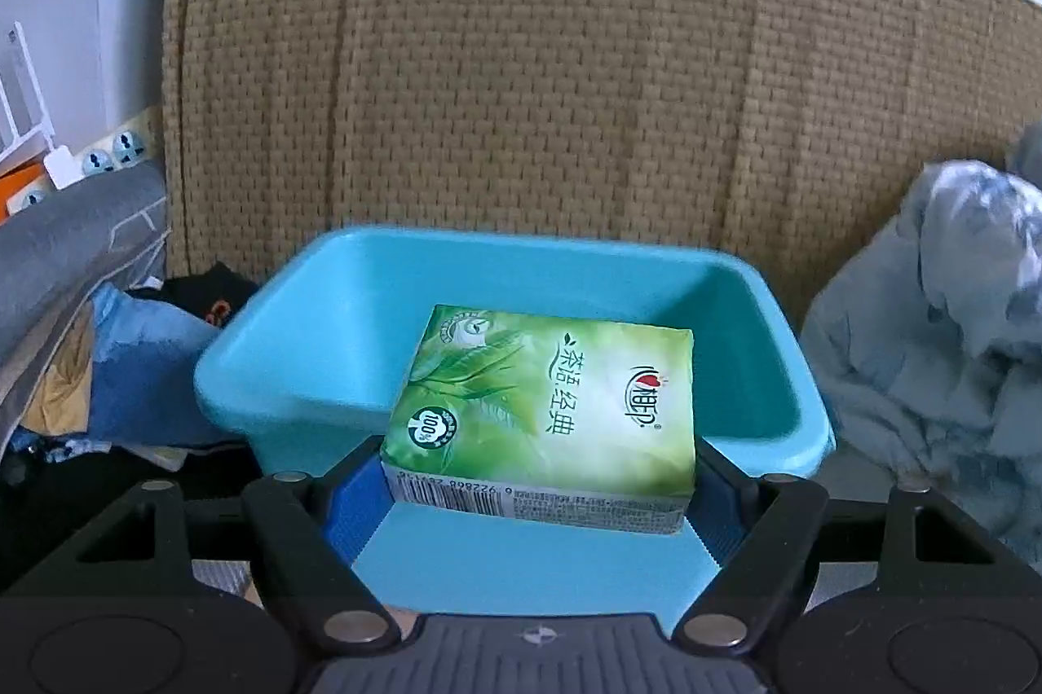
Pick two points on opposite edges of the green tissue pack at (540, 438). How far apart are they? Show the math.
True size ≈ 4.3 cm
Endpoints: (532, 519), (553, 317)
Apparent size = √((553 - 532)² + (519 - 317)²) = 203 px
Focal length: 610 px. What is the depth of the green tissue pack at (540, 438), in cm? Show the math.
Depth = focal length × true size / apparent size = 610 × 4.3 / 203 = 12.9 cm
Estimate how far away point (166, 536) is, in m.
0.07
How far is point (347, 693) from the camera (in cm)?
4.7
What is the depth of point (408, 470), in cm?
11.4
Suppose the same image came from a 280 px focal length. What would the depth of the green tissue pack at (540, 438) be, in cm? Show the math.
Depth = focal length × true size / apparent size = 280 × 4.3 / 203 = 5.9 cm
